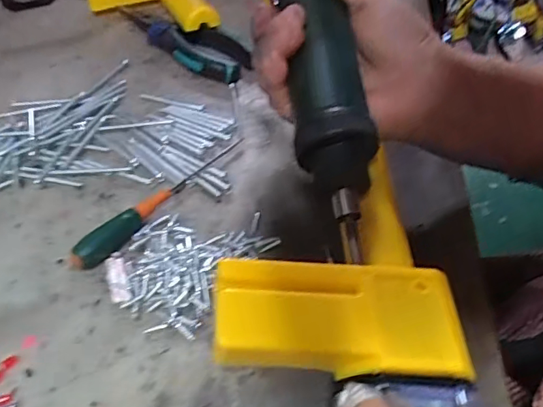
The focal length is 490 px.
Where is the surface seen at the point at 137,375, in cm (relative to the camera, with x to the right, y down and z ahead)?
(-6.9, 8.9, 24.2)

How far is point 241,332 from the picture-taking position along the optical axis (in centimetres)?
20.4

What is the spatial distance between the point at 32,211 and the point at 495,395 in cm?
28.6

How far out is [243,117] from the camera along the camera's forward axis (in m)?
0.38

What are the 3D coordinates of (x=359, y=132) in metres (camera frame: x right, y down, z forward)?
(0.043, -0.035, 0.253)

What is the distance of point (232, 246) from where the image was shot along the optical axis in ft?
0.97

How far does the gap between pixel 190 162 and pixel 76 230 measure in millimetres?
92

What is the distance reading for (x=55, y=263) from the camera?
0.922 ft

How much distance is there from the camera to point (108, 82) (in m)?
0.41

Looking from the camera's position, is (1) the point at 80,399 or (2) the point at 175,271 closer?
(1) the point at 80,399

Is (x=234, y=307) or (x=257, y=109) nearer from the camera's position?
(x=234, y=307)

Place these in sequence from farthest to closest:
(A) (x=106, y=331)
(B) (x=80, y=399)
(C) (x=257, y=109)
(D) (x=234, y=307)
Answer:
(C) (x=257, y=109) → (A) (x=106, y=331) → (B) (x=80, y=399) → (D) (x=234, y=307)

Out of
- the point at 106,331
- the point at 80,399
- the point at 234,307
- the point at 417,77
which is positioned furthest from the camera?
the point at 417,77

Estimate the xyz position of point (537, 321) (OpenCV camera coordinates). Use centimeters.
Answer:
(20.7, 9.4, 41.8)

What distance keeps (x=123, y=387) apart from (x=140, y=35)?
13.02 inches

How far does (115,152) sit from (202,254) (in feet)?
0.37

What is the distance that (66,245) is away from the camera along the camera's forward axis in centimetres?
29.1

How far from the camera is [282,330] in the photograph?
20.8cm

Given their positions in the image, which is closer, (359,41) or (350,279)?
(350,279)

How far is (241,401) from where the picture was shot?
0.792 feet

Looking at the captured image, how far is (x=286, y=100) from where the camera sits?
0.956 feet

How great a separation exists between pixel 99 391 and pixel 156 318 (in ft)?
0.16

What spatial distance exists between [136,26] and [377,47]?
258 mm
